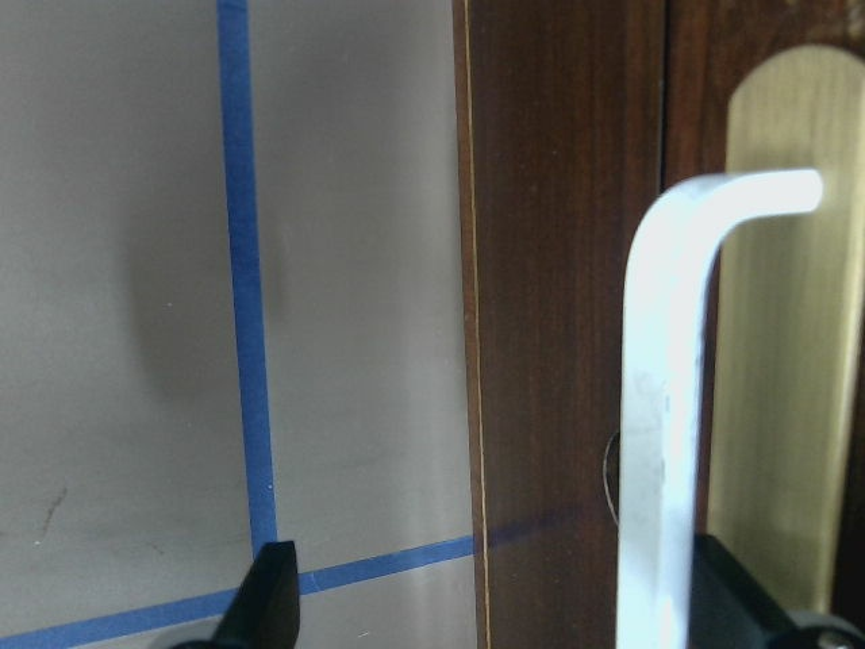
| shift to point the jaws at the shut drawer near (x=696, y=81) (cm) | right: 4.5 / up: 11.3 |
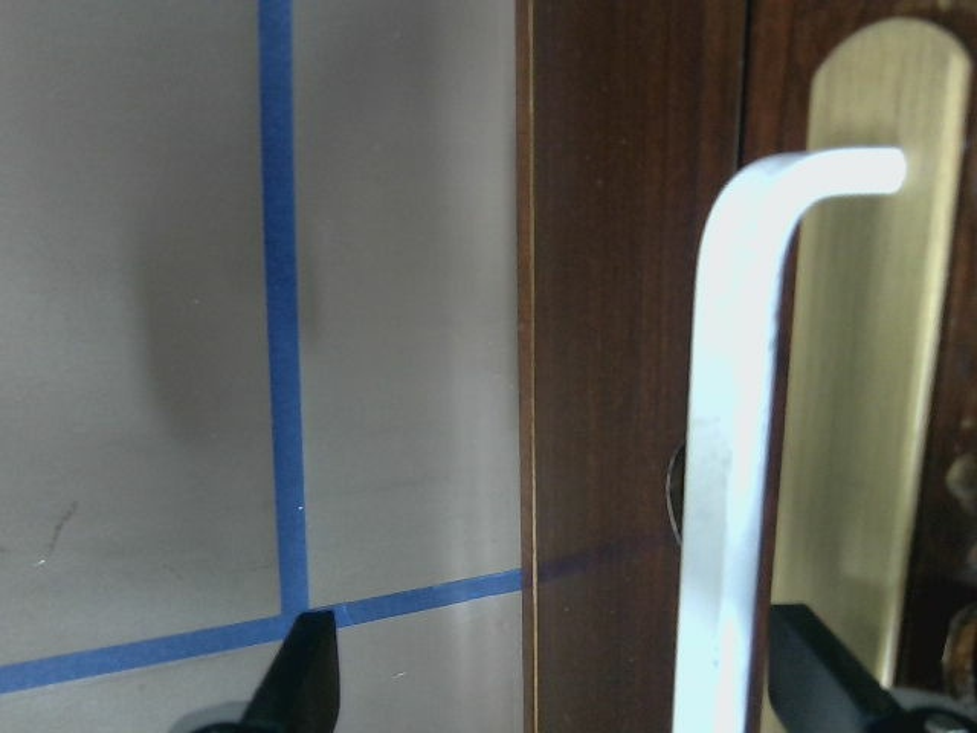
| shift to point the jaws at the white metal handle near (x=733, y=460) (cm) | right: 2.9 / up: 4.6 |
